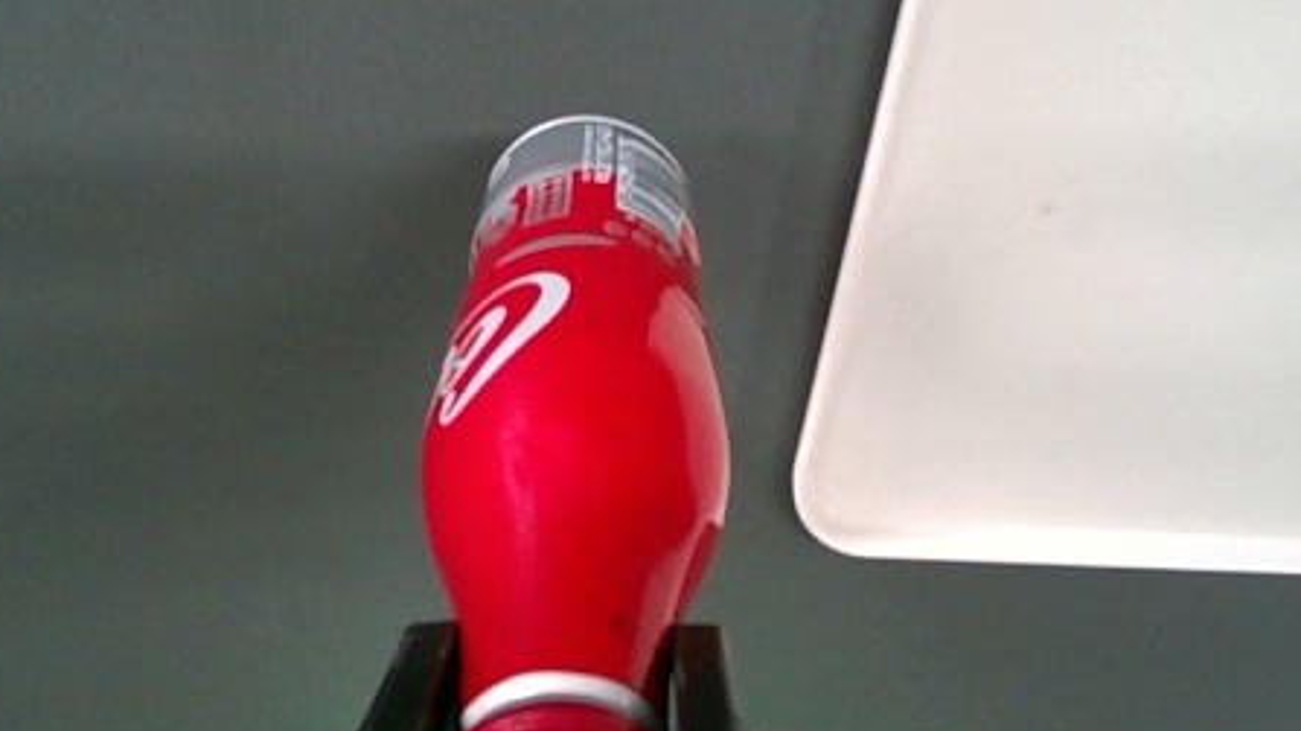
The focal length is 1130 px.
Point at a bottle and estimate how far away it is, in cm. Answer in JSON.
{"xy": [566, 476], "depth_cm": 14.8}
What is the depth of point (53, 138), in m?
0.322
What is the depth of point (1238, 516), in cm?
43.6
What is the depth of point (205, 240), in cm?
34.0
